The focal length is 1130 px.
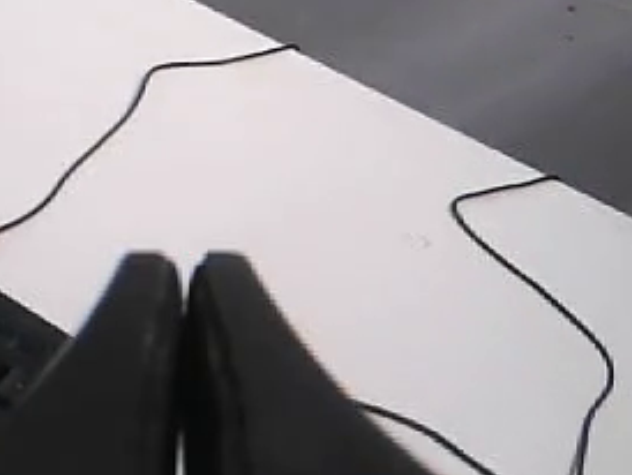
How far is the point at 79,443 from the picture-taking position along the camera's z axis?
0.079 metres

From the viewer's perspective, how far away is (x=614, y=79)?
1298 millimetres

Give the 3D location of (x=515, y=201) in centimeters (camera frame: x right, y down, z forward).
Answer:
(12.1, -2.3, 72.1)

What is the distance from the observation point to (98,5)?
0.714 m

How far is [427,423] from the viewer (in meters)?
0.556

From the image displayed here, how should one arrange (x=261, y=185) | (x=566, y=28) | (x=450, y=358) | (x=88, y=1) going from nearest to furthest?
(x=450, y=358) < (x=261, y=185) < (x=88, y=1) < (x=566, y=28)

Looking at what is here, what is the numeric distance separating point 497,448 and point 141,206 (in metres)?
0.205

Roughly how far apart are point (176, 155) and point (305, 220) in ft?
0.262

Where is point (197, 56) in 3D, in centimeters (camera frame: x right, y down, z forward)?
(-7.4, -11.4, 71.4)

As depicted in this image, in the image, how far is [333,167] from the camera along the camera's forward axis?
67.9 centimetres

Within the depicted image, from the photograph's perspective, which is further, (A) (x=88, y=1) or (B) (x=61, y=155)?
(A) (x=88, y=1)

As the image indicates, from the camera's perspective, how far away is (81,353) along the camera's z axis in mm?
93

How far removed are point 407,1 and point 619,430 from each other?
0.780 metres

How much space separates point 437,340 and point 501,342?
0.039 metres

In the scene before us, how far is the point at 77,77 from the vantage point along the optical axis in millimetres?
651

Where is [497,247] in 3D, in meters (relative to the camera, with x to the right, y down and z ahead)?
(0.102, 0.004, 0.680)

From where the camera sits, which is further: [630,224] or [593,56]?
[593,56]

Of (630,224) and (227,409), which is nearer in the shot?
(227,409)

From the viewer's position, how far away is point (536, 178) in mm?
751

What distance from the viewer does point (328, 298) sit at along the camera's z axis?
592mm

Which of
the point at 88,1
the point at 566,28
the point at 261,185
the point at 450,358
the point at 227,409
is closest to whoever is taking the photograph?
the point at 227,409

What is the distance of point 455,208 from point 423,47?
2.187 feet
